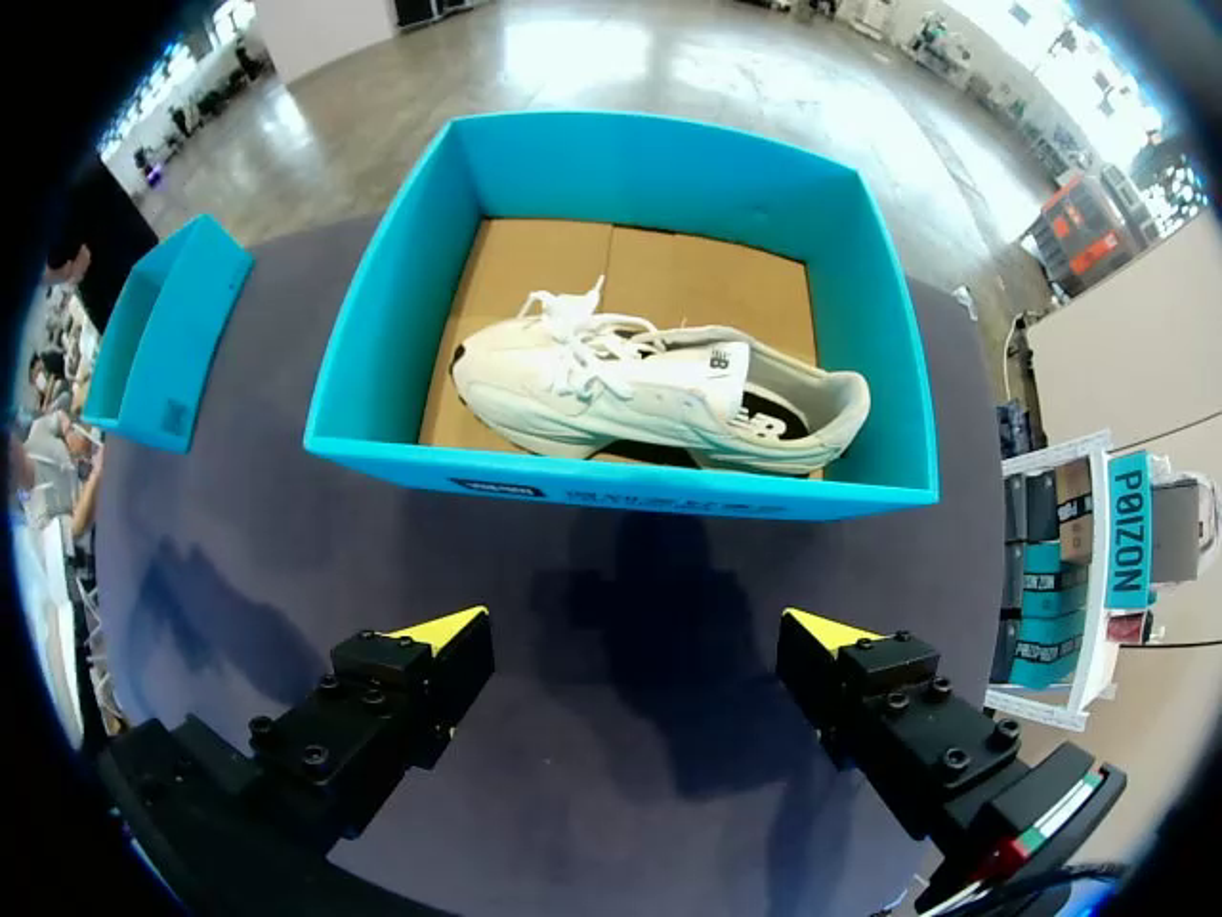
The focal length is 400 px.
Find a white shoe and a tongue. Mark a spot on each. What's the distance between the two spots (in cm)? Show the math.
White shoe: pixel (566, 381), depth: about 23.6 cm
Tongue: pixel (711, 371), depth: about 21.7 cm
Offset in the image plane: about 8.4 cm
Depth offset = 23.6 - 21.7 = 1.9 cm
Straight-line distance = sqrt(offset in the image plane^2 + depth offset^2) = sqrt(8.4^2 + 1.9^2) = 8.6 cm
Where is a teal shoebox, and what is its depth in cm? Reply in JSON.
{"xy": [604, 167], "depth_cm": 28.7}
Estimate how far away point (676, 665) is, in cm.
29.7
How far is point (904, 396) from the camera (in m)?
0.228
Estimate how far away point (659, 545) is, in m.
0.314
